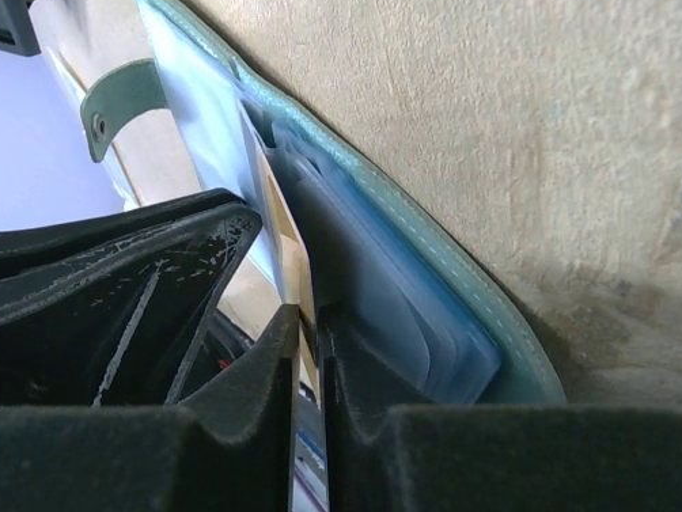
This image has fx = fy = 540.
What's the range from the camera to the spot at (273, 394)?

8.4cm

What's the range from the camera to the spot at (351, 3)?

8.6cm

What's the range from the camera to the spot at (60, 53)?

43.0cm

